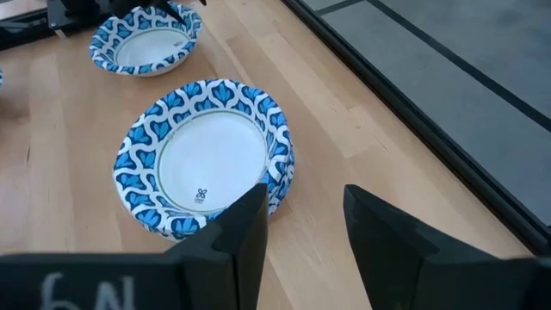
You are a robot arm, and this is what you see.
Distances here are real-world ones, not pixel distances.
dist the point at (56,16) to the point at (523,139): 193.3 cm
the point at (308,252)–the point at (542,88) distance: 207.2 cm
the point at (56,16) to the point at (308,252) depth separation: 22.8 cm
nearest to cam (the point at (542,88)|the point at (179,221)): the point at (179,221)
